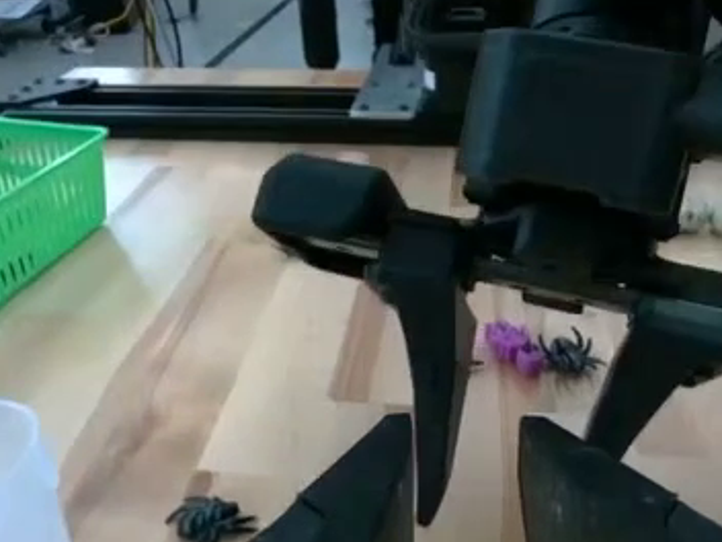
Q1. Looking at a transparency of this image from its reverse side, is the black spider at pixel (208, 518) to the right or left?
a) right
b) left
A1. a

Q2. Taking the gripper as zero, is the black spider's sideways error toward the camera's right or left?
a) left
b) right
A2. a

